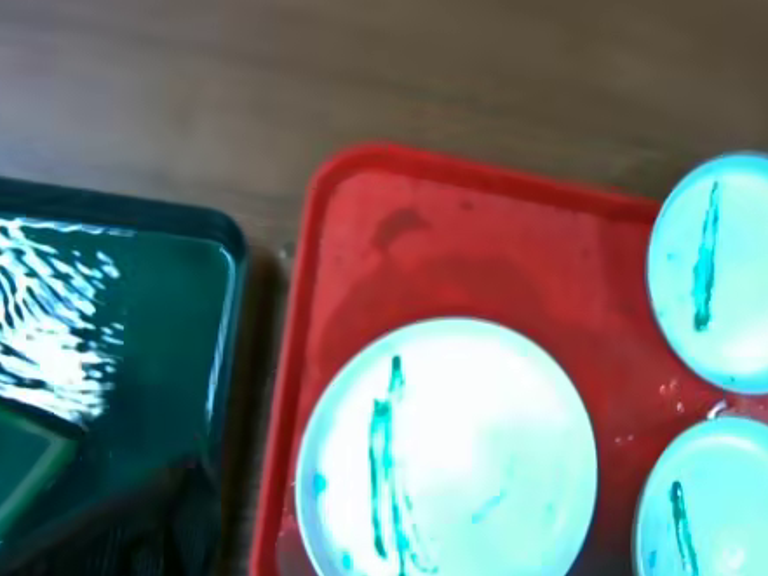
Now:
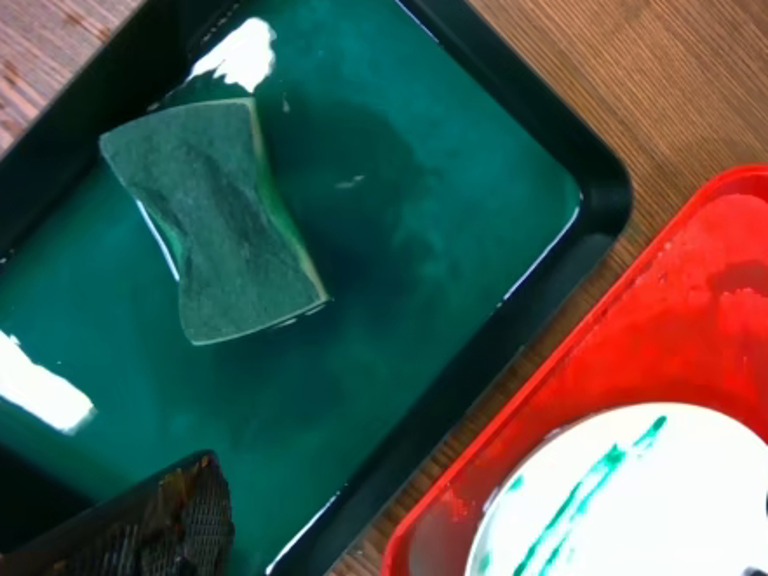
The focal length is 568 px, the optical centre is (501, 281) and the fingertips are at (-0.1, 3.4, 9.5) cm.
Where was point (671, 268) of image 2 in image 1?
[337, 253]
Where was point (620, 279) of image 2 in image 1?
[295, 284]
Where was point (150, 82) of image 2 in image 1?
out of view
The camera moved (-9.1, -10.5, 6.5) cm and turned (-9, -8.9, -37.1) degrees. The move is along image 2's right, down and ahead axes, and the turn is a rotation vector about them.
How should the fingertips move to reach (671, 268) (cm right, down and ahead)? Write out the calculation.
Same point in image 1: (337, 253)
Lens distortion: small
Without the rotation = (337, 253) rotated by (9, 8.9, 37.1) degrees = (498, 103)
Shift in x = 498 − 671 = -173 px
Pixels from centre = 498 − 501 = -3 px
Depth = (focal length × move right − pixels from centre × move ahead) / shift = (568 × (-9.1) − (-3) × 6.5) / (-173) = (-5168.8 − (-19.5)) / (-173) = -5149.3 / (-173) = 29.8 cm
Right of the camera = (x − centre x) × depth / focal length = (671 − 501) × 29.8 / 568 = 8.9 cm
Down from the camera = (y − centre y) × depth / focal length = (268 − 281) × 29.8 / 568 = -0.7 cm
Offset = (right, down, depth) − fingertips = (8.9, -0.7, 29.8) − (-0.1, 3.4, 9.5) = (9.0, -4.1, 20.3) cm
Would the fingertips close on that exact spot? no
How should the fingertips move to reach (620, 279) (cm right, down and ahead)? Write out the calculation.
Same point in image 1: (295, 284)
Lens distortion: small
Without the rotation = (295, 284) rotated by (9, 8.9, 37.1) degrees = (447, 105)
Shift in y = 105 − 279 = -174 px
Pixels from centre = 105 − 281 = -176 px
Depth = (focal length × move down − pixels from centre × move ahead) / shift = (568 × (-10.5) − (-176) × 6.5) / (-174) = (-5964 − (-1144)) / (-174) = -4820 / (-174) = 27.7 cm
Right of the camera = (x − centre x) × depth / focal length = (620 − 501) × 27.7 / 568 = 5.8 cm
Down from the camera = (y − centre y) × depth / focal length = (279 − 281) × 27.7 / 568 = -0.1 cm
Offset = (right, down, depth) − fingertips = (5.8, -0.1, 27.7) − (-0.1, 3.4, 9.5) = (5.9, -3.5, 18.2) cm
Would the fingertips close on that exact spot? no
